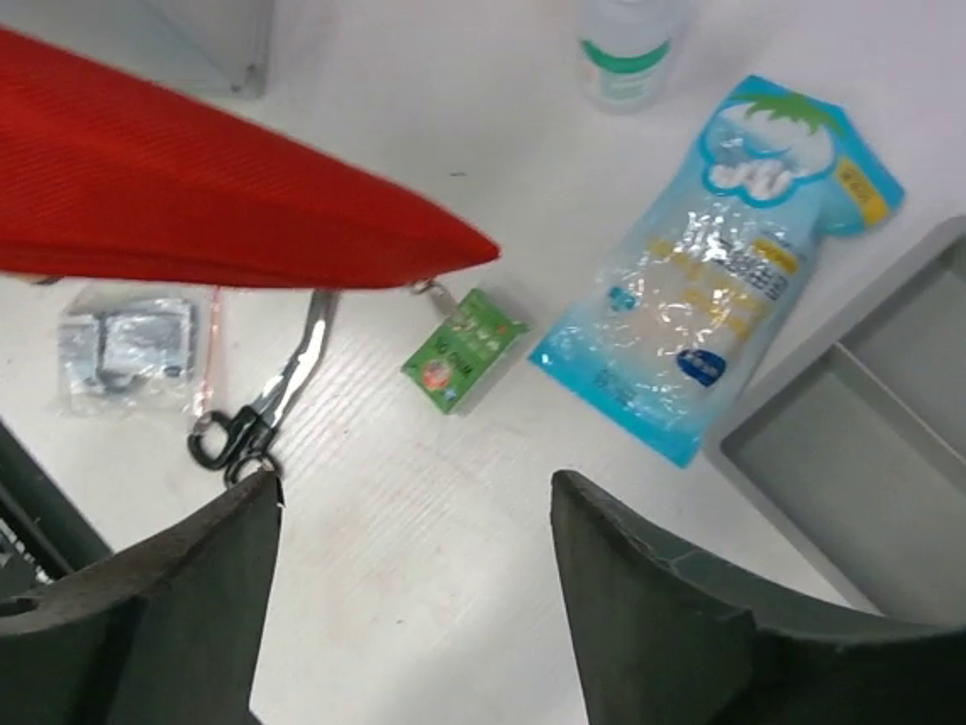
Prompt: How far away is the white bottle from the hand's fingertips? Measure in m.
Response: Around 0.22 meters, I'd say.

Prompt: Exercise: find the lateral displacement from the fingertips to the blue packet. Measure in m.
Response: For the blue packet: 0.13 meters right.

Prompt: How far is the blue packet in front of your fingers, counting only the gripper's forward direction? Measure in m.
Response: Close to 0.16 meters.

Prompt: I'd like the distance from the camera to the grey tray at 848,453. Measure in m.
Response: 0.30 meters.

